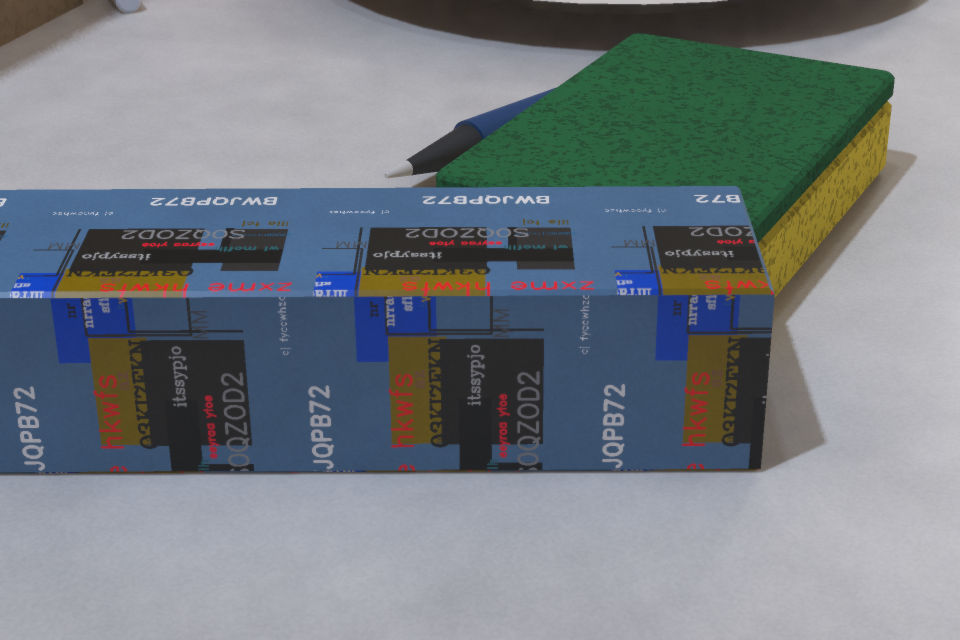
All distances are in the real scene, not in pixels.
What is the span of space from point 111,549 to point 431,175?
0.165m

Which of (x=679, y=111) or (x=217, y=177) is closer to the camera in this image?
(x=679, y=111)

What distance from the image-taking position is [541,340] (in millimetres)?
291

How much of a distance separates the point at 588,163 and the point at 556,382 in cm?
8.2

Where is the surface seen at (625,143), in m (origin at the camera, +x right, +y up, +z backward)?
(0.031, 0.038, -0.373)

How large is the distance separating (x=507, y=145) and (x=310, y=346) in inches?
3.84

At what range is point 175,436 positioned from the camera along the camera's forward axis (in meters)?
0.300

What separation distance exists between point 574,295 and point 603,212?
0.033m

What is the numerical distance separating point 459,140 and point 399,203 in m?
0.101

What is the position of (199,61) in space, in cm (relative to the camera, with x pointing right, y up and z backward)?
(-8.1, 7.5, -50.0)

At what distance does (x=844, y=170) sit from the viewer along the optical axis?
387 millimetres

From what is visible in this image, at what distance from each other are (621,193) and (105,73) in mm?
220

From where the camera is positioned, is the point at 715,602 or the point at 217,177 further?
the point at 217,177

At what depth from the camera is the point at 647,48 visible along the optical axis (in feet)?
1.408

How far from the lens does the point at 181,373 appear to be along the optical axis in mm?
294

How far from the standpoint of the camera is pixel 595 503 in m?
0.294

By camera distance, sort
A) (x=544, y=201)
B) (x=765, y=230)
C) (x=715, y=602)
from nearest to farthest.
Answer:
(x=715, y=602), (x=544, y=201), (x=765, y=230)

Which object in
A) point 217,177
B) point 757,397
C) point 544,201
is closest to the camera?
point 757,397

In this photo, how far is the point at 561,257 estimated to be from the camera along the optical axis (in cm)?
29.8

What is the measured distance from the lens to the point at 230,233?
1.009 feet

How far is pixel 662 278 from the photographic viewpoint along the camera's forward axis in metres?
0.290

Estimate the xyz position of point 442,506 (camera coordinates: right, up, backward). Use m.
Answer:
(-0.006, -0.032, -0.294)
